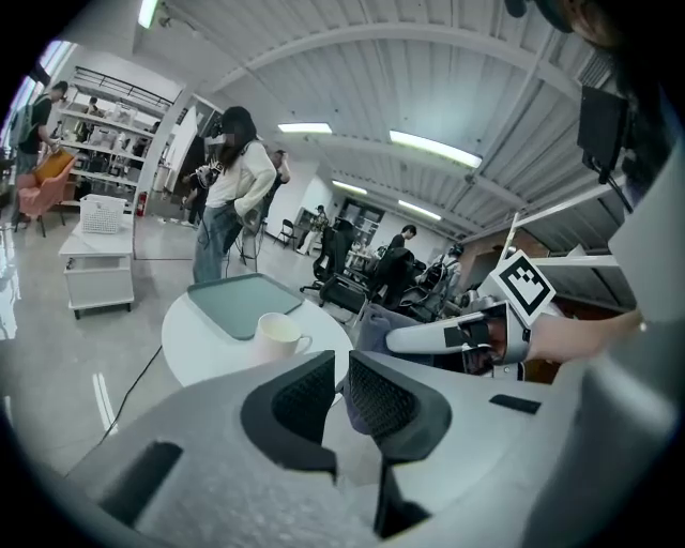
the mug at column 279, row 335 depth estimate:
0.31 m
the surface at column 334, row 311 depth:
2.01 m
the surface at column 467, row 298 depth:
0.18 m
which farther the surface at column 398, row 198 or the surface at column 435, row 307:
The surface at column 398, row 198
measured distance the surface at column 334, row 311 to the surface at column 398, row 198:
3.29 m
